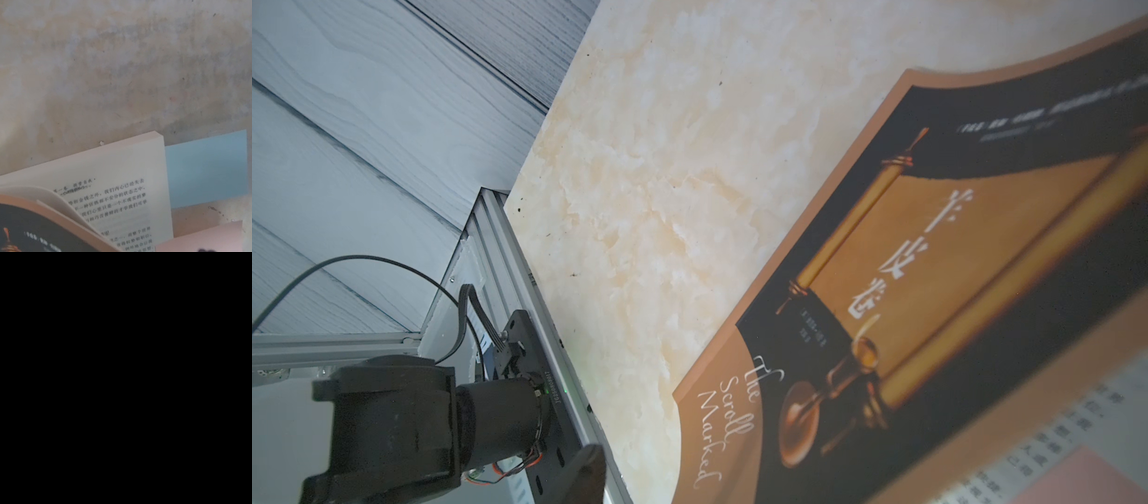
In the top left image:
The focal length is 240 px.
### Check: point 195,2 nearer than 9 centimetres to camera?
No

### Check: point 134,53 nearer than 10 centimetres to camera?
No

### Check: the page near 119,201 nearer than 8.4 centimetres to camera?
No

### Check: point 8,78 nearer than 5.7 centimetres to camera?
No

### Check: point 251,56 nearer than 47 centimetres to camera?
Yes

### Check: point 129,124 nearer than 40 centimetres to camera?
Yes

